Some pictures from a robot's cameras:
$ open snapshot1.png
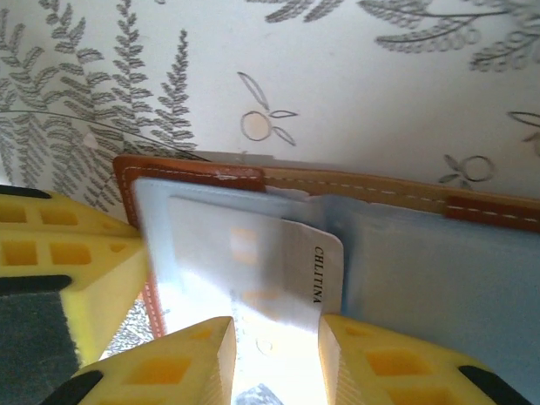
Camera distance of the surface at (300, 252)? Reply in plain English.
From where the picture was taken, the surface at (300, 252) is about 8.8 cm away.

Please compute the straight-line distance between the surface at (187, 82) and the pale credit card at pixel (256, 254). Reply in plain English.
Taking depth into account, the surface at (187, 82) and the pale credit card at pixel (256, 254) are 5.1 cm apart.

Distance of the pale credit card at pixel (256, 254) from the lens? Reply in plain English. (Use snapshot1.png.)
Measured from the camera, the pale credit card at pixel (256, 254) is 9.6 cm away.

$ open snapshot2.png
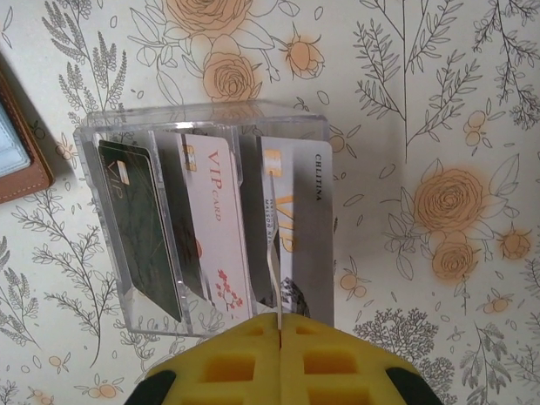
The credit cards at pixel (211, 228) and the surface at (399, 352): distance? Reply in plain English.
The real-world distance between the credit cards at pixel (211, 228) and the surface at (399, 352) is approximately 17.4 cm.

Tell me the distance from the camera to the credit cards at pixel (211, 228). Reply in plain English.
The camera's distance to the credit cards at pixel (211, 228) comes out to 15.3 cm.

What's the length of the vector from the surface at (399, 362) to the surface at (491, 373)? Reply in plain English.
The Euclidean distance from the surface at (399, 362) to the surface at (491, 373) measures 25.0 cm.

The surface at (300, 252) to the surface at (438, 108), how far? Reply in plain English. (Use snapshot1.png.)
The 3D distance between the surface at (300, 252) and the surface at (438, 108) comes to 4.6 cm.

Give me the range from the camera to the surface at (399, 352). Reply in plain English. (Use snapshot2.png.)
From where the picture was taken, the surface at (399, 352) is about 23.9 cm away.

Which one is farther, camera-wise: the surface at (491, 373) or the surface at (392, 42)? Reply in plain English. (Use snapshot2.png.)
Checking the surface at (491, 373) against the surface at (392, 42), the farther from the camera turns out to be the surface at (491, 373).

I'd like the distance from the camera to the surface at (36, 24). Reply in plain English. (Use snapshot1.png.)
The camera sees the surface at (36, 24) at a depth of 11.1 cm.

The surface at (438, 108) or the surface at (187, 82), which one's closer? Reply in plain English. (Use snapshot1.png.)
Of the surface at (187, 82) and the surface at (438, 108), the one in front from the camera's view is the surface at (438, 108).

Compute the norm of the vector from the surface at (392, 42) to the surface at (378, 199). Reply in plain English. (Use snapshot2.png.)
Measured in 3D, the distance from the surface at (392, 42) to the surface at (378, 199) is 8.4 cm.

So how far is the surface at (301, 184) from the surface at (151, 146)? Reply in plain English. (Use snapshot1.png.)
distance from the surface at (301, 184) to the surface at (151, 146) is roughly 5.2 cm

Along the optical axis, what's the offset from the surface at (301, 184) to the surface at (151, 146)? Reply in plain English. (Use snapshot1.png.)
The additional distance from the camera to the surface at (151, 146), beyond the surface at (301, 184), is 2.2 cm.

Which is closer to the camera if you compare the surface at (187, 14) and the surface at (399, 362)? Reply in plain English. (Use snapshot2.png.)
Between the surface at (399, 362) and the surface at (187, 14), the nearer to the camera turns out to be the surface at (399, 362).

